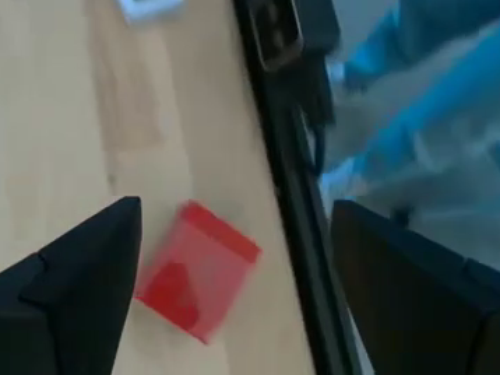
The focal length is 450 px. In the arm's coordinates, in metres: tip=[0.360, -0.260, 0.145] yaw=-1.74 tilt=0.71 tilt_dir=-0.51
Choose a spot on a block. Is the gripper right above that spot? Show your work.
Block: at (192, 272)
Where the gripper would land: (140, 254)
Error right in the picture ≈ 0.022 m
Error up in the picture ≈ -0.009 m
Picture right, in the arm's axes = (cos(yaw), sin(yaw)) = (cos(-1.74), sin(-1.74)) = (-0.168, -0.986)
Picture up, in the arm's axes = (-sin(yaw), cos(yaw)) = (0.986, -0.168)
Move = error right × picture right + error up × picture up = 0.022 × (-0.168, -0.986) + (-0.009) × (0.986, -0.168) = (-0.013, -0.020) m
Goal = tip + move = (0.360, -0.260) + (-0.013, -0.020) = (0.347, -0.280) m
Distance to move = √((-0.013)² + (-0.020)²) = 0.024 m
Lined up (within 0.02 m)? 0.024 ≥ 0.02, so no
